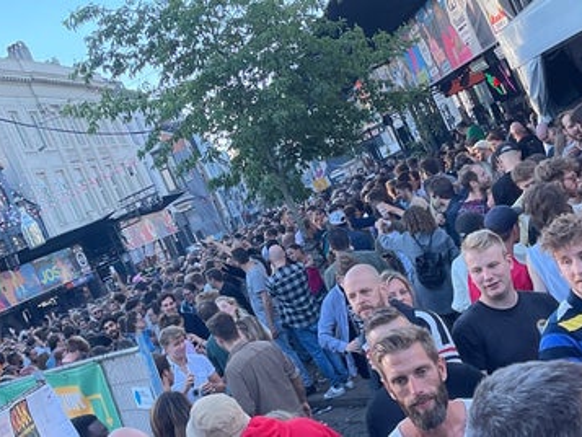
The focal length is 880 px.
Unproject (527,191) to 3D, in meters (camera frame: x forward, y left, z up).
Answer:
(4.95, -1.28, 0.15)

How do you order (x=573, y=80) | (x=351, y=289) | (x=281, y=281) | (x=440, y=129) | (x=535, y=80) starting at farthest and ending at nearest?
(x=440, y=129) → (x=573, y=80) → (x=535, y=80) → (x=281, y=281) → (x=351, y=289)

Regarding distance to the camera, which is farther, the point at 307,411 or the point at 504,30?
the point at 504,30

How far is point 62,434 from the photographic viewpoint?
20.7ft

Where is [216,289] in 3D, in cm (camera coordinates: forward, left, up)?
(1010, 86, -82)

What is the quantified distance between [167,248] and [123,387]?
45.1 metres

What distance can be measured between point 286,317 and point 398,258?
5.68ft

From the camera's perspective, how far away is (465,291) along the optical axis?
522cm

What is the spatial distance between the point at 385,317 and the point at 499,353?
0.54m

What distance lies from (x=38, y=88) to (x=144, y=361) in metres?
45.0

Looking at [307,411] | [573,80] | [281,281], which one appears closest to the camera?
[307,411]

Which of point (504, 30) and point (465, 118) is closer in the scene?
point (504, 30)

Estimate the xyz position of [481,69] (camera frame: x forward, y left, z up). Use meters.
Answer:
(19.51, -4.08, 3.22)

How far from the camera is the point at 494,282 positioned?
13.4 ft

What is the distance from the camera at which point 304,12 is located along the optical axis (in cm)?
1495

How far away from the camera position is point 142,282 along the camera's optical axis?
54.5ft

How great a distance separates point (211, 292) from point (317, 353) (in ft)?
4.47

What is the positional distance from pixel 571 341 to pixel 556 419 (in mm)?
1170

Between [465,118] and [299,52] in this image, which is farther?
[465,118]

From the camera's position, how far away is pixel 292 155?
1506 centimetres

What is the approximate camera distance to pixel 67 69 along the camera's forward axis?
53573 millimetres

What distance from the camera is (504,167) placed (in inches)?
323

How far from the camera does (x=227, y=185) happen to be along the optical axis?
48.8 feet
